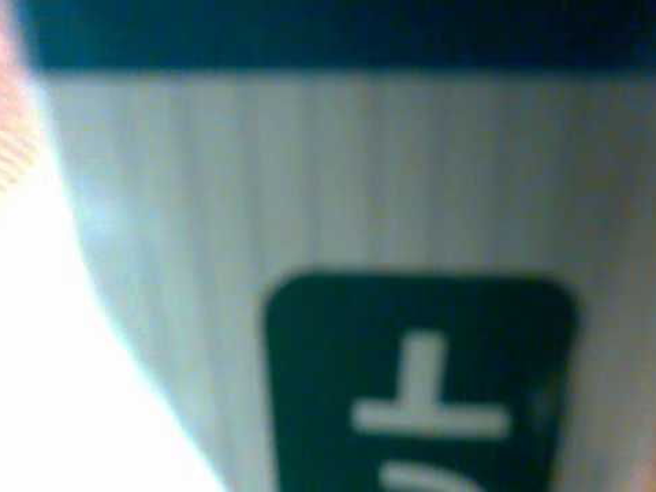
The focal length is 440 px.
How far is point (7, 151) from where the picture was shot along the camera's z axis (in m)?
0.434

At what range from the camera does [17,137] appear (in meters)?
0.438

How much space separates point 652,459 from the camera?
30.1 cm

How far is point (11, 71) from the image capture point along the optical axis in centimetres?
46.3

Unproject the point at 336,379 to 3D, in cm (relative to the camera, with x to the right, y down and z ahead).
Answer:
(0.1, 1.8, 5.9)

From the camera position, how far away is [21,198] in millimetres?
417

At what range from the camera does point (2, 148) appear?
17.16 inches

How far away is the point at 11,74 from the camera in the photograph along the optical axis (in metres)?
0.463

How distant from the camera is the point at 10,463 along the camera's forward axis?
0.346 metres

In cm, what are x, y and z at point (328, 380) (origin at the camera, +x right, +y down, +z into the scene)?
(0.0, 1.8, 6.0)

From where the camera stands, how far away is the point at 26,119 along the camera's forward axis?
444 millimetres
